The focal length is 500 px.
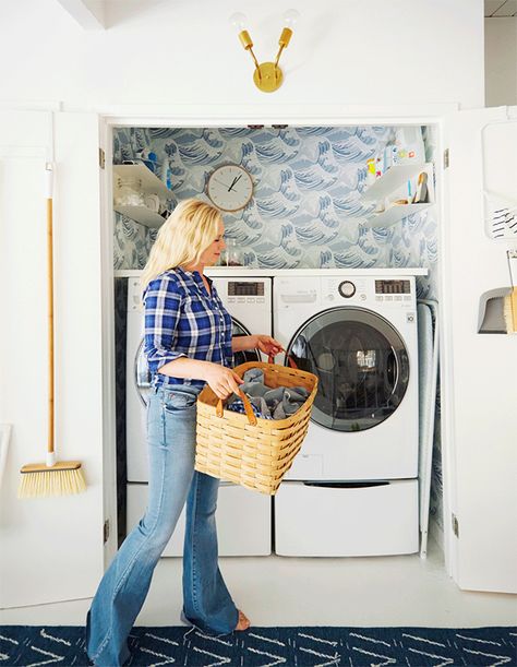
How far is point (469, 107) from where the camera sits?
2066 millimetres

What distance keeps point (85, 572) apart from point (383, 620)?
3.82 ft

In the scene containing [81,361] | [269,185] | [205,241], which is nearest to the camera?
[205,241]

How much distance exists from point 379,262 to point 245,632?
7.77ft

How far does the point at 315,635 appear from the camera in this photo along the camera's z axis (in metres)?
1.75

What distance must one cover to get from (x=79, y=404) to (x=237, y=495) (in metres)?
0.84

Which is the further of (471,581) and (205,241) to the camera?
(471,581)

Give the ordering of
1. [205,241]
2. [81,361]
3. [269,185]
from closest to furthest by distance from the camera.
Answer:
[205,241], [81,361], [269,185]

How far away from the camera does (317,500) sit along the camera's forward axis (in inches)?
91.1

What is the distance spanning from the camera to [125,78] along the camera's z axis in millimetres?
2041

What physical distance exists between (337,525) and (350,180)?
7.12 ft

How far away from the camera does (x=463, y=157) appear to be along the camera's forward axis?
204 cm

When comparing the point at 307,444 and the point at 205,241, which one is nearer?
the point at 205,241

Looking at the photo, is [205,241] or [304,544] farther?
[304,544]

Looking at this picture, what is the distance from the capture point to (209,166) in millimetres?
3336

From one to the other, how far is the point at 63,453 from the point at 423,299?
1812mm

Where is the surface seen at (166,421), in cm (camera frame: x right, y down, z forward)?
(-29, 27, 155)

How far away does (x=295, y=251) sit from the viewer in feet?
11.0

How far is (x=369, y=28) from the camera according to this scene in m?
2.06

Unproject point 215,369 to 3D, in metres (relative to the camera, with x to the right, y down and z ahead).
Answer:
(-0.12, 0.10, 1.38)

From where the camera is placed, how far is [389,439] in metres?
2.30

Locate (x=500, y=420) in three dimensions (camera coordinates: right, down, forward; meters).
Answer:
(0.98, 0.35, 2.03)

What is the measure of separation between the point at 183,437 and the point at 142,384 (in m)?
0.78
